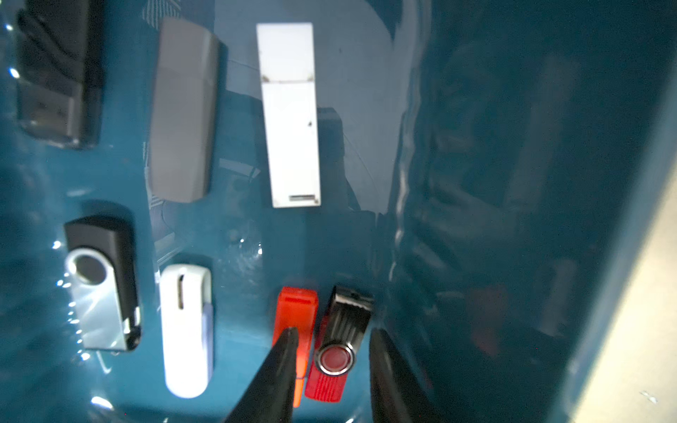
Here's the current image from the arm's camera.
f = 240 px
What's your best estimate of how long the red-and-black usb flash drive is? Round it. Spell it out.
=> five centimetres
